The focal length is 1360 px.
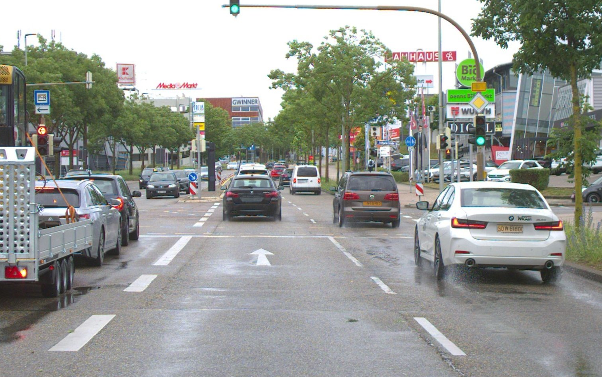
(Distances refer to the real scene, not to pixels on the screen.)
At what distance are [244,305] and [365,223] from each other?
2266 centimetres

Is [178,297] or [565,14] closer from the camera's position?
[178,297]

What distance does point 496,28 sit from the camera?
1033 inches

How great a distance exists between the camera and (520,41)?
26.3m

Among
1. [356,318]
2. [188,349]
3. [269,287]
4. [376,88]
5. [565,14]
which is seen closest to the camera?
[188,349]

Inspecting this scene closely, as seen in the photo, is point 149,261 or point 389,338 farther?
point 149,261

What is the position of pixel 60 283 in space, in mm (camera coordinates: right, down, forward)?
(-2645, 1037, 14893)

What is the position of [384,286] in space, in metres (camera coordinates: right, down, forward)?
(1.15, 1.35, 18.79)

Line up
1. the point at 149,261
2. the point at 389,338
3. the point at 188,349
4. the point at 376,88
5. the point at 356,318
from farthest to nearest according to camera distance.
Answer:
the point at 376,88, the point at 149,261, the point at 356,318, the point at 389,338, the point at 188,349

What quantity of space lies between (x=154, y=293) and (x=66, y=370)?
22.8 ft

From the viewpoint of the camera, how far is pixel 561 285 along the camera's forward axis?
1946cm

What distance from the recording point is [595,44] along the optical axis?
25288mm

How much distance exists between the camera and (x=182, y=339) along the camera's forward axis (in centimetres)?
1261

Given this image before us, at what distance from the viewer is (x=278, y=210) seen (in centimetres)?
4150

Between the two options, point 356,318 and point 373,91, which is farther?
point 373,91

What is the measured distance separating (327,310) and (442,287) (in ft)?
11.3

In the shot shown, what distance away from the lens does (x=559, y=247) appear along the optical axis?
1863 centimetres

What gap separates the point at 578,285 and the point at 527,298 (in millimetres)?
1442

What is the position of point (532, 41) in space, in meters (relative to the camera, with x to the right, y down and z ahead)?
(4.56, -2.87, 26.86)

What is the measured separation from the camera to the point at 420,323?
45.8 feet

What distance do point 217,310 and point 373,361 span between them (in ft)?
14.1

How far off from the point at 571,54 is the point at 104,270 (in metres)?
9.65

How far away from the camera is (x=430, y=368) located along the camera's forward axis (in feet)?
35.2
